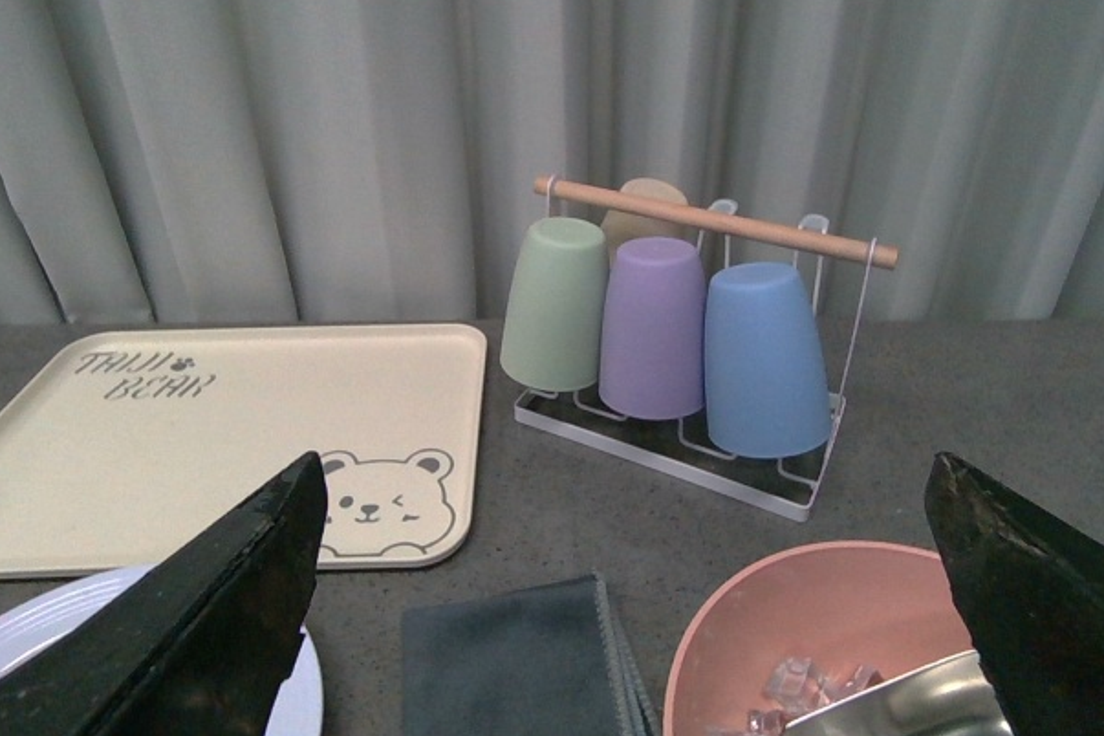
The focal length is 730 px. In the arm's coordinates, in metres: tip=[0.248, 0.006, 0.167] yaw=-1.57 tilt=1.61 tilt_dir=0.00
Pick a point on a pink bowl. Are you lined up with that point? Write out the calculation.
Pink bowl: at (846, 605)
Where the gripper would land, going straight down: below the image
Offset right in the image: about 0.126 m
Offset up in the image: about 0.164 m
Image right, in the arm's axes = (cos(yaw), sin(yaw)) = (cos(-1.57), sin(-1.57)) = (0.001, -1.000)
Image up, in the arm's axes = (-sin(yaw), cos(yaw)) = (1.000, 0.001)
Move = offset right * image right + offset up * image up = 0.126 * (0.001, -1.000) + 0.164 * (1.000, 0.001) = (0.164, -0.126) m
Goal = tip + move = (0.248, 0.006) + (0.164, -0.126) = (0.412, -0.120) m
Distance to move = sqrt(0.164^2 + (-0.126)^2) = 0.207 m
Lined up (within 0.02 m)? 0.207 >= 0.02, so no
